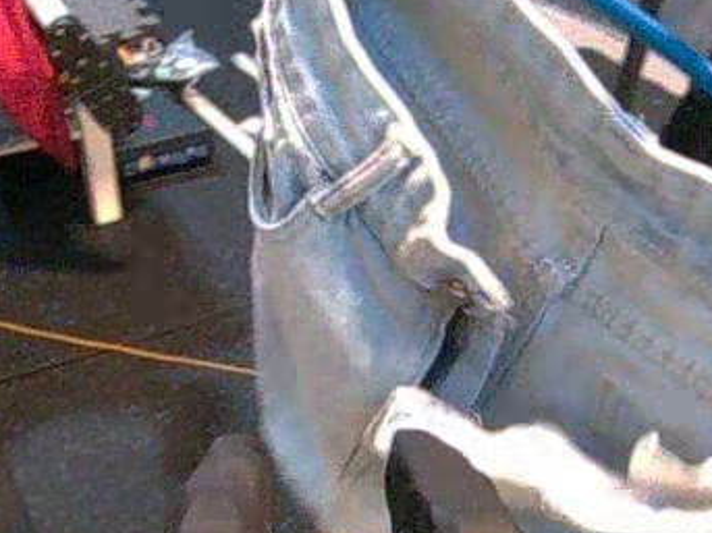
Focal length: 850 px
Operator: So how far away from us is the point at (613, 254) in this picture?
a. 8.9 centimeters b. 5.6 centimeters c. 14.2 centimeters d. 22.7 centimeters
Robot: d. 22.7 centimeters
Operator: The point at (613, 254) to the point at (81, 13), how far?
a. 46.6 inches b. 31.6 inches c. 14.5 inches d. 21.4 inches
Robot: a. 46.6 inches
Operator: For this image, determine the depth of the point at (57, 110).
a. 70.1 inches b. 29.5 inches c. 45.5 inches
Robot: c. 45.5 inches
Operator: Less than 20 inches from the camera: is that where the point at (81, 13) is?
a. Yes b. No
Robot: b. No
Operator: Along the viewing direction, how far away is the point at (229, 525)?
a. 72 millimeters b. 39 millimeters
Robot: a. 72 millimeters
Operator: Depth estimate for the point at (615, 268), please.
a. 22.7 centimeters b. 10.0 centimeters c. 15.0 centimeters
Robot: a. 22.7 centimeters
